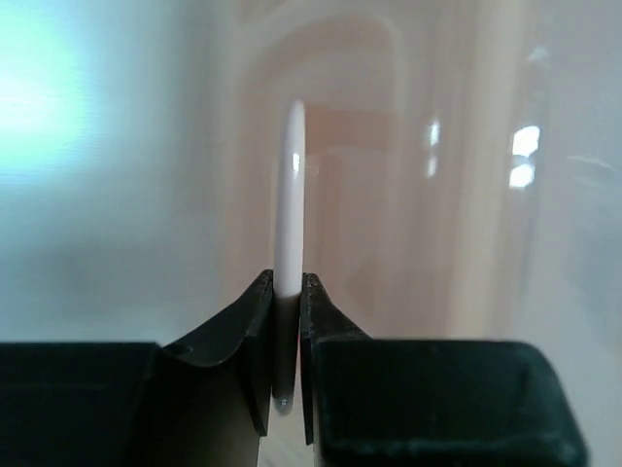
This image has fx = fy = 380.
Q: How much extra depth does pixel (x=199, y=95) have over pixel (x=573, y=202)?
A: 6.0 cm more distance.
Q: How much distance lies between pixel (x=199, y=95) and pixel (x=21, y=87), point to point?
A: Close to 13.5 cm.
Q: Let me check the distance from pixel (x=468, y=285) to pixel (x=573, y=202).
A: Estimated: 10.5 cm.
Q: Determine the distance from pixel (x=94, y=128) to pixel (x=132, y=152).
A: Best guess: 3.3 cm.
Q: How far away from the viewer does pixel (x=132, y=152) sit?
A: It's 32.3 cm away.
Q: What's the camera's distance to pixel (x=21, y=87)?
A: About 27.0 cm from the camera.
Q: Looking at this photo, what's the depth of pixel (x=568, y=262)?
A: Somewhere near 30.2 cm.
